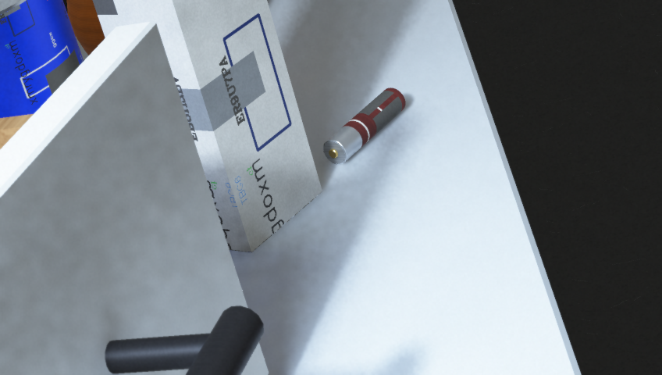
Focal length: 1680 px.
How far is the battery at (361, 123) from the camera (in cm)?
62.2
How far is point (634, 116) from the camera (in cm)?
251.4
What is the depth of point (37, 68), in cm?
55.1
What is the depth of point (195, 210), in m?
0.45
